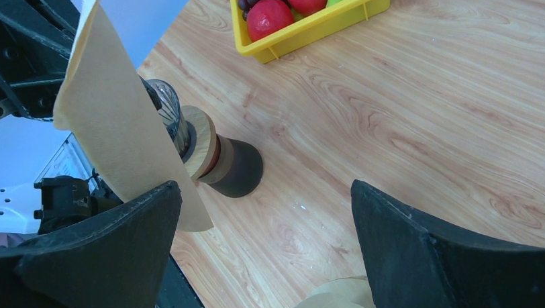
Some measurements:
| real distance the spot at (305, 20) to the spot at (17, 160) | 723 mm |
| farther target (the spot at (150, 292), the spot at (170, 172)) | the spot at (170, 172) |
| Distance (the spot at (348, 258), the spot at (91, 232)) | 335 mm |
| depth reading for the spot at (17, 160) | 659 mm |
